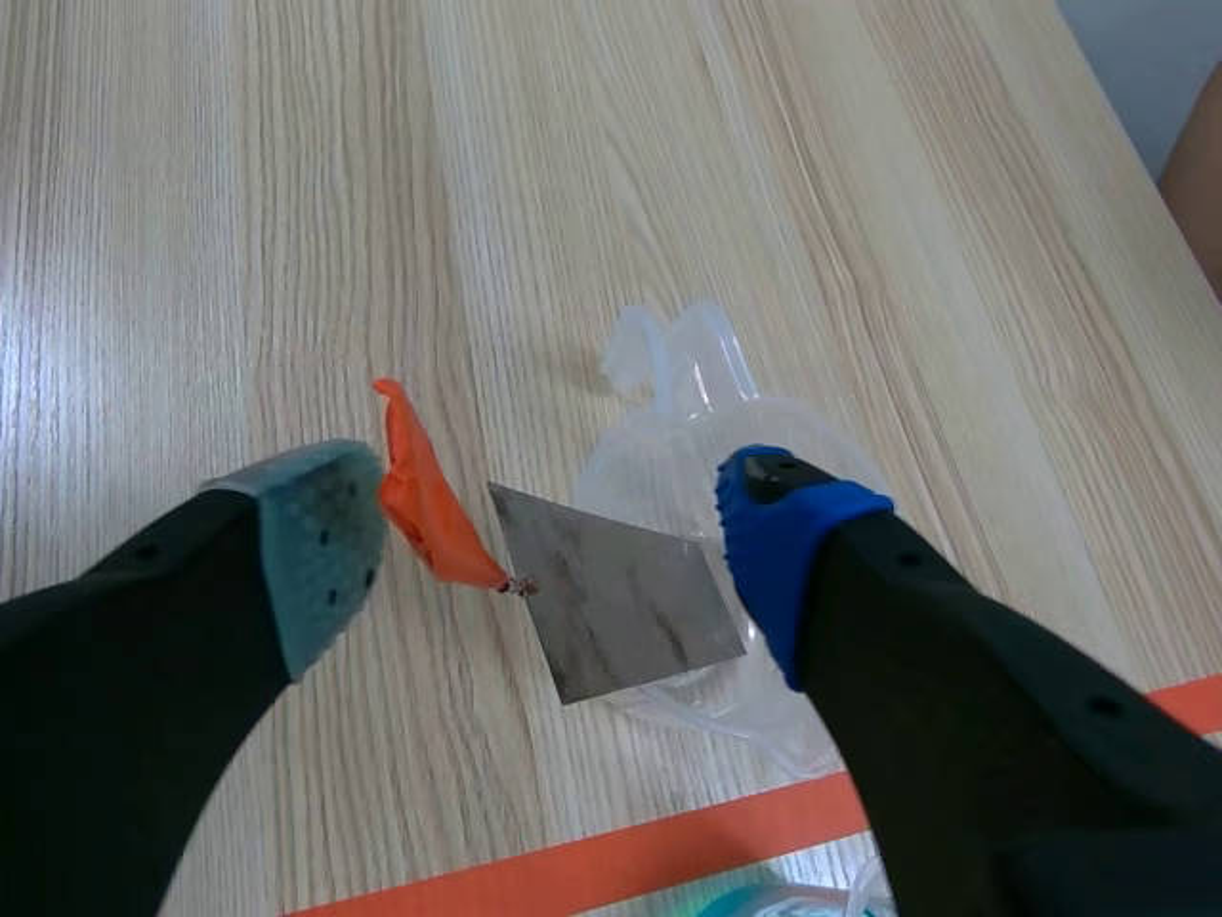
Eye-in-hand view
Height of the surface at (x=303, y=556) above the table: 147 millimeters.
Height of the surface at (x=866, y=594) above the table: 180 millimeters.
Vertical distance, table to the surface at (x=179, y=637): 165 millimeters.
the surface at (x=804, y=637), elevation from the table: 160 millimeters.
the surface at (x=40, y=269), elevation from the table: 0 millimeters.
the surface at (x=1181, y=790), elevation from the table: 212 millimeters.
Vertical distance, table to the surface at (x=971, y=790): 191 millimeters.
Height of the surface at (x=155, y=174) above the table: 0 millimeters.
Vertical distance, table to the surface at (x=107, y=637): 175 millimeters.
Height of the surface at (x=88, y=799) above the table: 170 millimeters.
